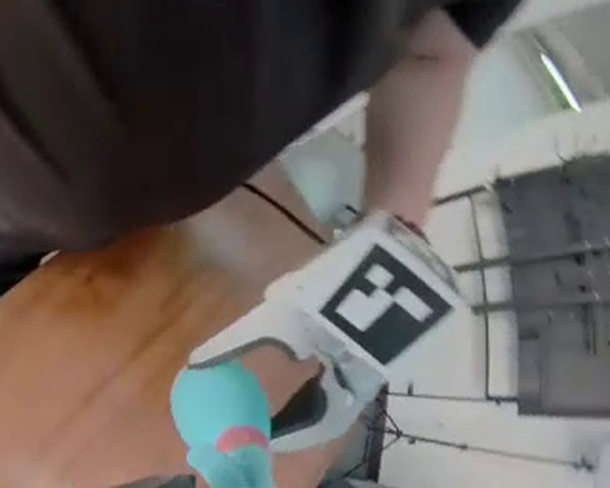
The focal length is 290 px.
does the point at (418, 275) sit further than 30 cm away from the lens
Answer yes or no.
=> no
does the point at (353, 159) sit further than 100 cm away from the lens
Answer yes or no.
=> yes
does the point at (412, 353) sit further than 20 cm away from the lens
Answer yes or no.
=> no
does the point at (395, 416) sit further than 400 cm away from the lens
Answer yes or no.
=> no
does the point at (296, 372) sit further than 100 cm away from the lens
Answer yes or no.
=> no
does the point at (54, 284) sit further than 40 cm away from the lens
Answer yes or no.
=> no
